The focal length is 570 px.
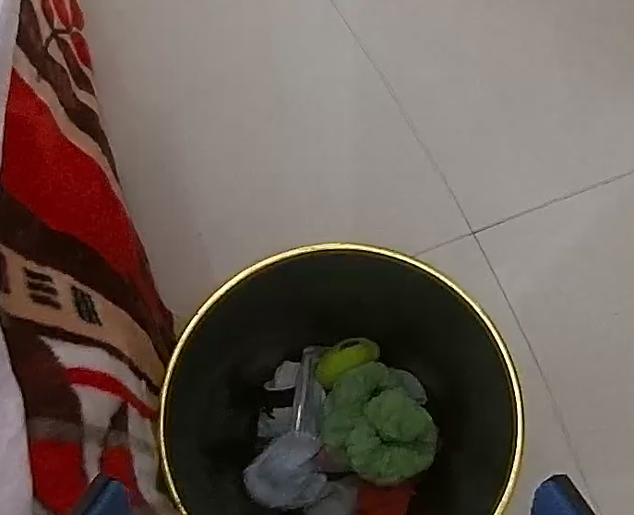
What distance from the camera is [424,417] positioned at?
48.8 centimetres

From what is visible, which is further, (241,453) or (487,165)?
(487,165)

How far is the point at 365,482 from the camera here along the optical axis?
1.658ft

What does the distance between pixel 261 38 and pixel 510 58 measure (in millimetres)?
362

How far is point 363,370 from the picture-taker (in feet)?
1.655

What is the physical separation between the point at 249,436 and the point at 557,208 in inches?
18.27

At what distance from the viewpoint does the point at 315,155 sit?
0.713 meters

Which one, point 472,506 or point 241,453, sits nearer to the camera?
point 472,506

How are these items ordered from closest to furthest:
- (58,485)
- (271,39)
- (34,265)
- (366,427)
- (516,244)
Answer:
(58,485) < (34,265) < (366,427) < (516,244) < (271,39)

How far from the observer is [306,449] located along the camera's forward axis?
20.01 inches

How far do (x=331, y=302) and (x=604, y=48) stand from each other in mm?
643

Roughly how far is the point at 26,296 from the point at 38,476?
0.103m

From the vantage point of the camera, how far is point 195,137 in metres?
0.732

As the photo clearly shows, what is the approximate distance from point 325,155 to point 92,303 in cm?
43.4

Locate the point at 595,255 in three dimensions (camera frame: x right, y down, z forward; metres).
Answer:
(0.347, -0.011, 0.649)

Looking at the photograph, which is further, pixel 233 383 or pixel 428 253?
pixel 428 253

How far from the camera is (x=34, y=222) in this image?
0.319 meters

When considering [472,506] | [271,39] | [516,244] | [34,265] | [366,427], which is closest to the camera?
[34,265]

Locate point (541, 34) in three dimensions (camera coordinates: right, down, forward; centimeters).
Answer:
(33.7, -35.2, 77.7)

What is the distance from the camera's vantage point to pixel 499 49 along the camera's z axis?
30.20 inches

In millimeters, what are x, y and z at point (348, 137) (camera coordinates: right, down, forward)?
(39, -156, 721)

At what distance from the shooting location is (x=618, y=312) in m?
0.621

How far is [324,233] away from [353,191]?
6.7cm
